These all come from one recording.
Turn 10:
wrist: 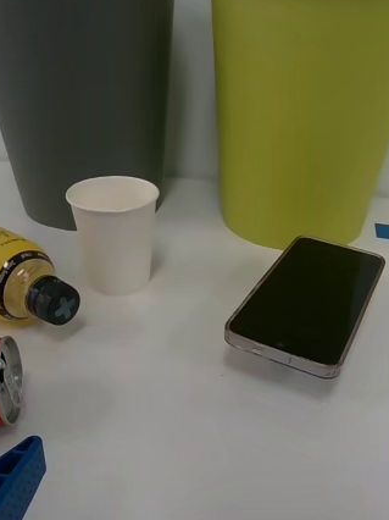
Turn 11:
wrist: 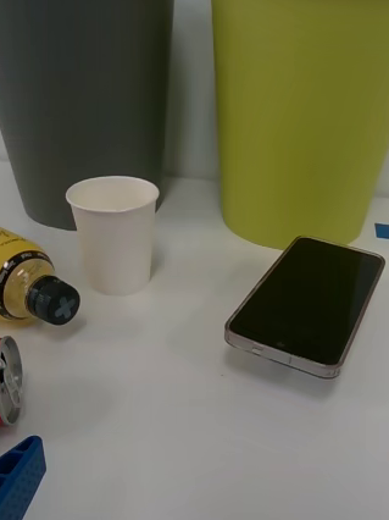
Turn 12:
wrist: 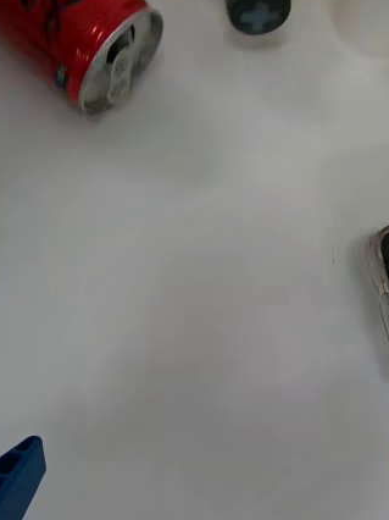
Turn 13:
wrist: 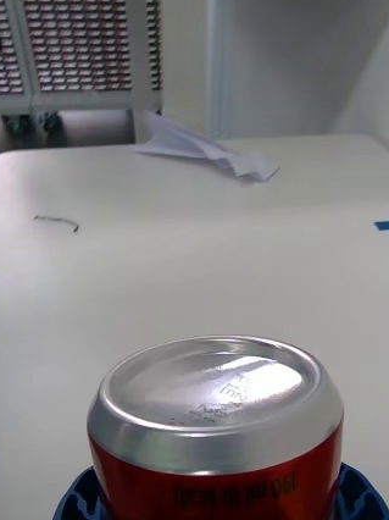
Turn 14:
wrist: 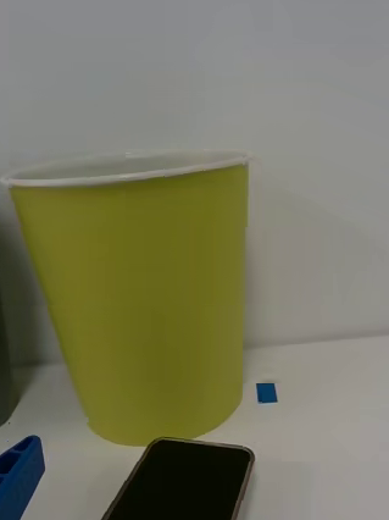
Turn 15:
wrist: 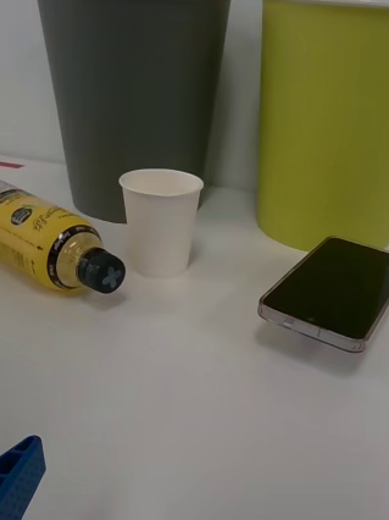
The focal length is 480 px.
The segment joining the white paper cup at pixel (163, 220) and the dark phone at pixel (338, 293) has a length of 15.5 cm.
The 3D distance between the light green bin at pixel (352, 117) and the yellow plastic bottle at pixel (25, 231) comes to 29.9 cm.
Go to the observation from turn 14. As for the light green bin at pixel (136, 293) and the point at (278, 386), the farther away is the point at (278, 386).
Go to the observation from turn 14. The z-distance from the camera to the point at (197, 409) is 40.7 cm.
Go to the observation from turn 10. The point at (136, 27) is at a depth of 43.2 cm.
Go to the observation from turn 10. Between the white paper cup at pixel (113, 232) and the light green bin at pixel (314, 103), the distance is 19.7 cm.
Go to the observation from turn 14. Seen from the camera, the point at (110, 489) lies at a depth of 35.8 cm.
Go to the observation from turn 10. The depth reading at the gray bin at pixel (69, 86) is 43.7 cm.
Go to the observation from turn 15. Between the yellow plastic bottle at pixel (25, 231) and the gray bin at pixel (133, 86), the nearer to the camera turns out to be the yellow plastic bottle.
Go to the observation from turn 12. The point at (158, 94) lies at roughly 24.8 cm from the camera.
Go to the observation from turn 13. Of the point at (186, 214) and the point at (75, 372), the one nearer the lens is the point at (75, 372).
